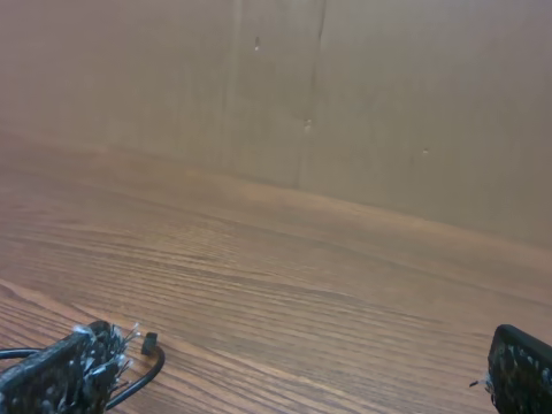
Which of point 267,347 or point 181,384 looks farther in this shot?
point 267,347

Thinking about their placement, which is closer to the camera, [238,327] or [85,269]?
[238,327]

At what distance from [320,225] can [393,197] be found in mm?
152

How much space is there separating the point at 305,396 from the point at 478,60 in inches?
19.03

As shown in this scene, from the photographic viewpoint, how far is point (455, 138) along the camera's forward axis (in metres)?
0.541

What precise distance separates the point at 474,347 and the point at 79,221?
0.478 metres

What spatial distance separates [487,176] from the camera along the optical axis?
1.786ft

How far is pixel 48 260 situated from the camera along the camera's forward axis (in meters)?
0.415

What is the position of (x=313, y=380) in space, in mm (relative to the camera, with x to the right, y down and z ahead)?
(31, 141, 303)

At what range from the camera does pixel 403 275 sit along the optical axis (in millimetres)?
447

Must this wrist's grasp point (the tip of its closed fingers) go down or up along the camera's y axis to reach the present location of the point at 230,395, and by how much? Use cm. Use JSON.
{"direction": "down", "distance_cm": 10.8}

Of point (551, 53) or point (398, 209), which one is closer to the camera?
point (551, 53)

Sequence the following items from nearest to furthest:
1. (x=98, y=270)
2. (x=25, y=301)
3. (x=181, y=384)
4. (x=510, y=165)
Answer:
(x=181, y=384) < (x=25, y=301) < (x=98, y=270) < (x=510, y=165)

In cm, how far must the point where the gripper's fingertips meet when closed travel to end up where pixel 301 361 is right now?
24.5

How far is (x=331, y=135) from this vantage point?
1.980 feet

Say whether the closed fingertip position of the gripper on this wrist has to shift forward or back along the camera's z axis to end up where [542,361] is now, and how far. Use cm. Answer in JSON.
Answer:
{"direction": "back", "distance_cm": 2.5}

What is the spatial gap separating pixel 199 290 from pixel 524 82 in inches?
19.83

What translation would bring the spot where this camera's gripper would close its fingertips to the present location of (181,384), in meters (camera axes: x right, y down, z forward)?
(-0.080, 0.102, 0.197)

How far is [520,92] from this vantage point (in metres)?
0.490

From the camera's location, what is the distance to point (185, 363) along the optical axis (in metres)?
0.310

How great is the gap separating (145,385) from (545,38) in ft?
1.975

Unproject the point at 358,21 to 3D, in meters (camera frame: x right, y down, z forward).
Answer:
(0.120, -0.270, 0.530)

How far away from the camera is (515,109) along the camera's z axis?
499mm

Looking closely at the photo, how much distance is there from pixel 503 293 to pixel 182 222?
41.7 cm

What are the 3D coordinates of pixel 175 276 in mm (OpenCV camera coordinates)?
(-106, 74, 410)

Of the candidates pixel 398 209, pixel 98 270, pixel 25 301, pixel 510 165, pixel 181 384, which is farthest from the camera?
pixel 398 209

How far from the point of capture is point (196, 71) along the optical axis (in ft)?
2.108
